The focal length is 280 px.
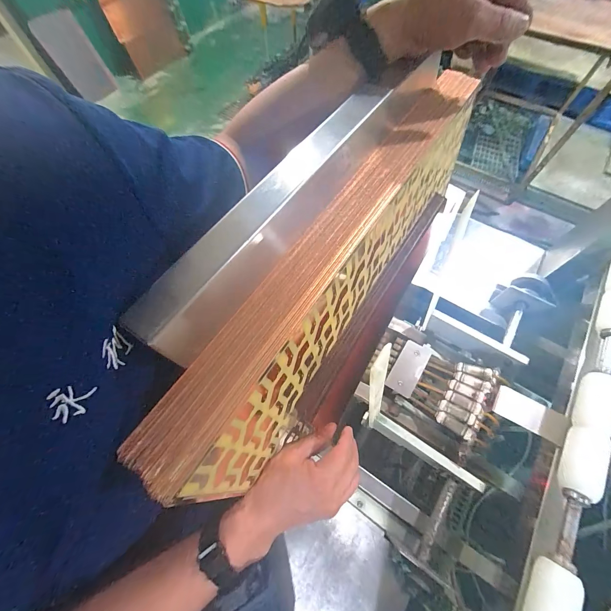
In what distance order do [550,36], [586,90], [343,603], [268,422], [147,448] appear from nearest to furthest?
1. [147,448]
2. [268,422]
3. [343,603]
4. [550,36]
5. [586,90]

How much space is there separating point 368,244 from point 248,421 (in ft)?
0.692

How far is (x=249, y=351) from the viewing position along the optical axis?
227 mm

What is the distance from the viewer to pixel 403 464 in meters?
0.594

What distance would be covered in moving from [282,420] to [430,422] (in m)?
0.398

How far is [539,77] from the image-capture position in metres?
1.820

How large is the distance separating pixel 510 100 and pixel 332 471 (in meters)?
2.791

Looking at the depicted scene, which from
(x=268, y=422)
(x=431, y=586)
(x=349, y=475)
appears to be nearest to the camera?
(x=268, y=422)

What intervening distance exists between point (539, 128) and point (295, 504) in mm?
2631

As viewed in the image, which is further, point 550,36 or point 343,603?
point 550,36

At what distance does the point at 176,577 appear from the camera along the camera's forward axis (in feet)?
0.866

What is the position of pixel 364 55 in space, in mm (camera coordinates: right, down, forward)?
(67, -282, 311)

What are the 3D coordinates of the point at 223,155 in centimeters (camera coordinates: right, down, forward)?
(-8.8, -16.2, 29.6)

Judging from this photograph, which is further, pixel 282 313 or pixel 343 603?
pixel 343 603

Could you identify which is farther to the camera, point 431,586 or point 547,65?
point 547,65

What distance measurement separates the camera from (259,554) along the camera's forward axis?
11.25 inches

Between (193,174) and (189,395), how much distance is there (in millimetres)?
196

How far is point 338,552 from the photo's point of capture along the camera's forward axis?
48.7 centimetres

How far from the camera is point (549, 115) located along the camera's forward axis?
1863mm

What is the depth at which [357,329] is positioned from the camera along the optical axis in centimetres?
36.3

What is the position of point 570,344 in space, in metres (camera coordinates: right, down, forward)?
(0.561, 0.083, 0.582)

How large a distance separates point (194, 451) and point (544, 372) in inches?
24.93

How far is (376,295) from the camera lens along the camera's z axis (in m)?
0.386
